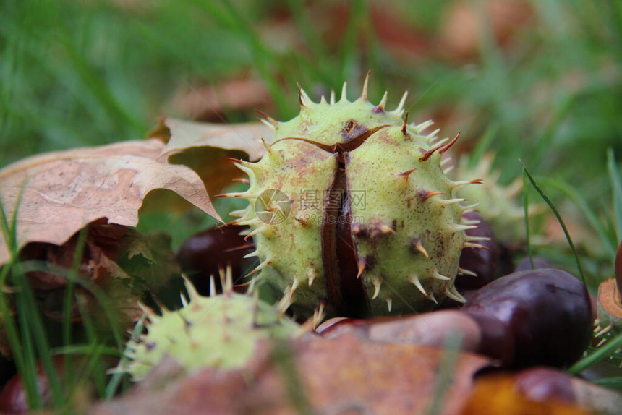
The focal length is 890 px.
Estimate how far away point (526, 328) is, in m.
0.183
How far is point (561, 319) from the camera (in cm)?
18.5
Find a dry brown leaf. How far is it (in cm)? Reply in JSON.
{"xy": [217, 137], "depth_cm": 24.2}
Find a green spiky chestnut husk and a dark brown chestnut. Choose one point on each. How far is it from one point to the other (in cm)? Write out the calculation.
Green spiky chestnut husk: at (367, 218), depth ≈ 19.3 cm
Dark brown chestnut: at (540, 314), depth ≈ 18.5 cm
Difference in the image plane ≈ 4.0 cm
Depth difference = 19.3 - 18.5 = 0.8 cm
Total distance = √(difference in the image plane² + depth difference²) = √(4.0² + 0.8²) = 4.1 cm
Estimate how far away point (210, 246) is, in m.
0.231
